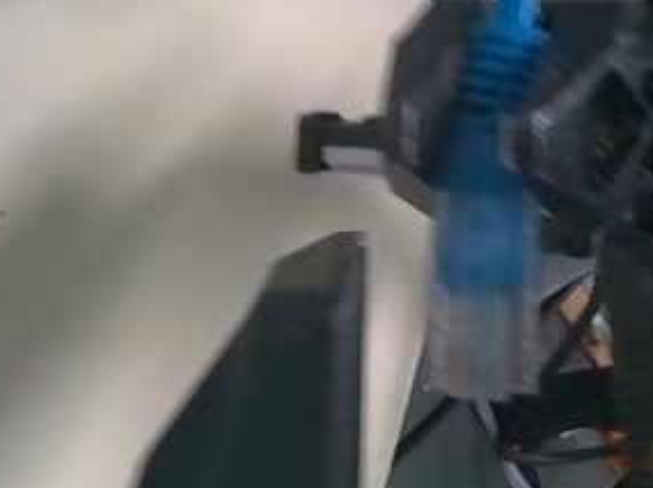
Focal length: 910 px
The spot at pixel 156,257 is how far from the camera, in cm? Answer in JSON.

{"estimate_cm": 26.1}

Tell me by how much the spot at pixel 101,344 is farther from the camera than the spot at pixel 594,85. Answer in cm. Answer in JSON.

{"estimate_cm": 10.0}

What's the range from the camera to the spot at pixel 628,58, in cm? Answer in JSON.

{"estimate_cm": 13.9}

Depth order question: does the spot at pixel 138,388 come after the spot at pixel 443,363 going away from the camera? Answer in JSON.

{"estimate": true}

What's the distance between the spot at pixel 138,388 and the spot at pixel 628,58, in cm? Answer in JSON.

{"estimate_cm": 14.7}

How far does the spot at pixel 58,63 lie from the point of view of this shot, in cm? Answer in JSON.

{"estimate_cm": 26.9}

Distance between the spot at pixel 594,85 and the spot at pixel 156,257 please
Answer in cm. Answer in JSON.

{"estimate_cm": 16.0}

